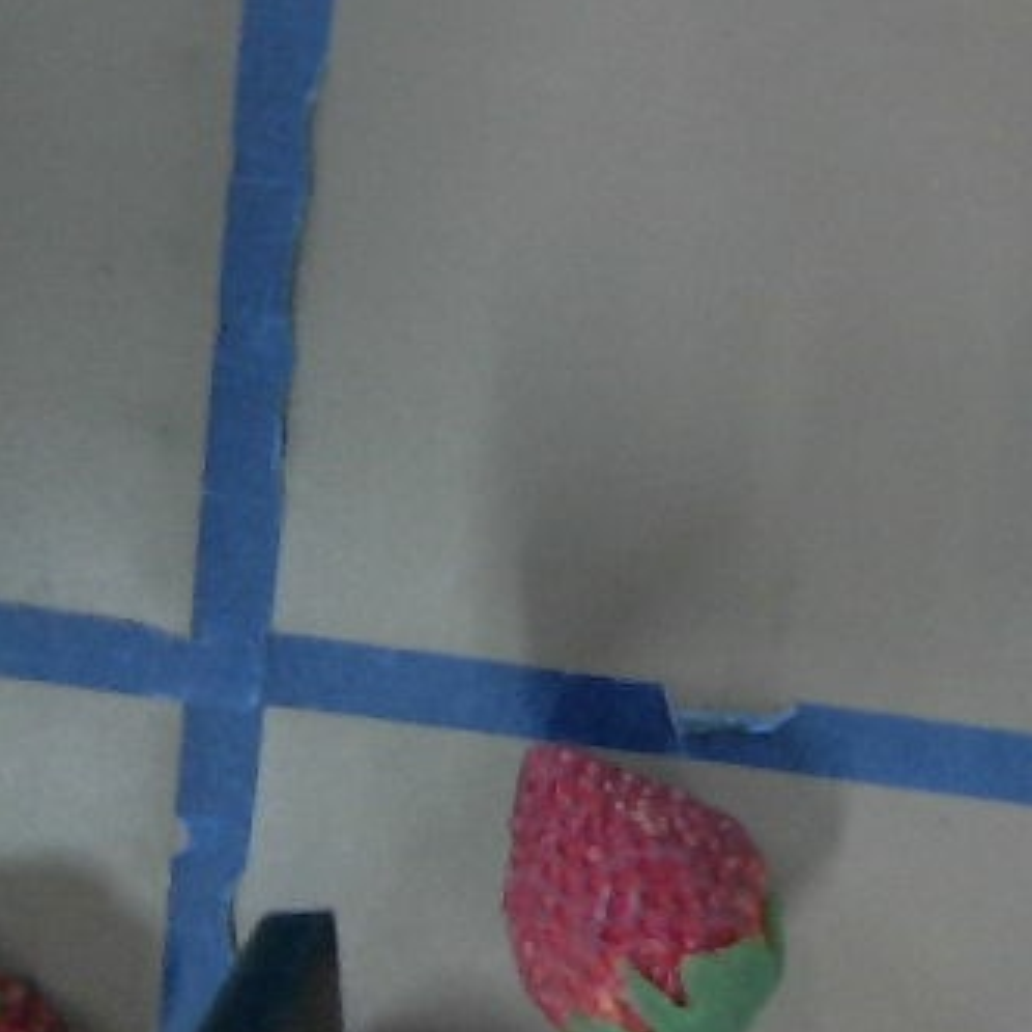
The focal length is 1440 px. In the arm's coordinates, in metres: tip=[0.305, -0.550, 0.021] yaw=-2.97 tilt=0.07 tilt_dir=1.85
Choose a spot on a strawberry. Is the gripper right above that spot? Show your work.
Strawberry: pixel (635, 903)
Spot straight below the gripper: (754, 944)
Error right in the picture ≈ -0.013 m
Error up in the picture ≈ 0.007 m
Picture right, in the arm's axes = (cos(yaw), sin(yaw)) = (cos(-2.97), sin(-2.97)) = (-0.985, -0.171)
Picture up, in the arm's axes = (-sin(yaw), cos(yaw)) = (0.171, -0.985)
Move = error right * picture right + error up * picture up = -0.013 * (-0.985, -0.171) + 0.007 * (0.171, -0.985) = (0.014, -0.005) m
Goal = tip + move = (0.305, -0.550) + (0.014, -0.005) = (0.319, -0.555) m
Length of the move = sqrt(0.014^2 + (-0.005)^2) = 0.015 m
Lined up (within 0.02 m)? 0.015 < 0.02, so yes
